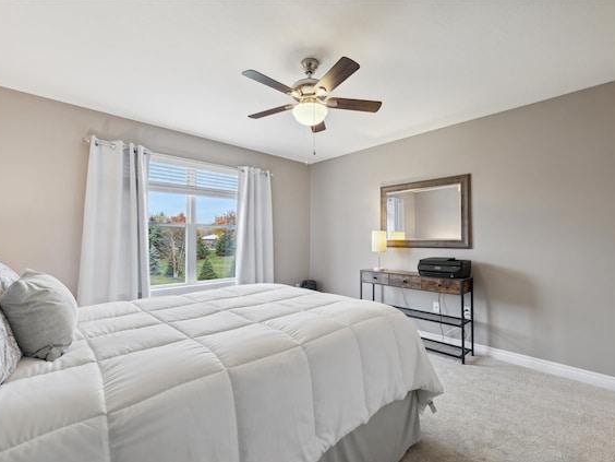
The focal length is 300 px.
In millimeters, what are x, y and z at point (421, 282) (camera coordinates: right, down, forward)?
(1229, 551, 3145)

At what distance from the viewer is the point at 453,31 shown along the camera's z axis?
1.85 meters

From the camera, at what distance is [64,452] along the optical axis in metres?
0.75

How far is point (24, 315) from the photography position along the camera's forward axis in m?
1.17

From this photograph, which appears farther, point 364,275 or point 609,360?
point 364,275

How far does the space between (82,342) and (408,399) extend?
5.50 ft

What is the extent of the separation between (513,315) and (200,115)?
3771 mm

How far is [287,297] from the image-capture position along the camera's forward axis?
2.18 meters

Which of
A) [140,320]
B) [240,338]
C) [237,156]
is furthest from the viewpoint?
[237,156]

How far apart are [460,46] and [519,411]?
258 centimetres

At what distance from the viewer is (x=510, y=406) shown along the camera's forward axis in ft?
6.92

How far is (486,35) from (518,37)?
0.22 meters

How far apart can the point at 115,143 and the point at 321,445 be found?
130 inches

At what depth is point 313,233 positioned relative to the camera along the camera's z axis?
16.3 feet

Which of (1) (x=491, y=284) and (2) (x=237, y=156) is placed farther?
(2) (x=237, y=156)

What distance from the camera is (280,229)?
15.2ft

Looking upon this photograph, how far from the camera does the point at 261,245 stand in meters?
4.21

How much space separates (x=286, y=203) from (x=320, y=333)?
3448mm

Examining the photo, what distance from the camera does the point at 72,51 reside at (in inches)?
84.6

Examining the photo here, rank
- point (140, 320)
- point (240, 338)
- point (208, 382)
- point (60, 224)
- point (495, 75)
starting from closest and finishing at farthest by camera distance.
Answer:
point (208, 382), point (240, 338), point (140, 320), point (495, 75), point (60, 224)

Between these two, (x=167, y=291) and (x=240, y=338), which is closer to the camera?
(x=240, y=338)

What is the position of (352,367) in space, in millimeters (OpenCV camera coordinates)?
(216, 645, 1395)

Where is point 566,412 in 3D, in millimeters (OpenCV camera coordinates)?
(1821, 1271, 2023)
